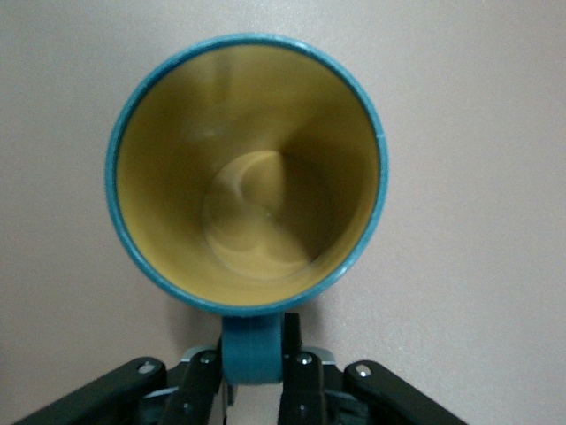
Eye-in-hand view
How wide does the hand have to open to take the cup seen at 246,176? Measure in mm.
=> That'd be about 77 mm.
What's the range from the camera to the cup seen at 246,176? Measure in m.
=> It's about 0.193 m away.
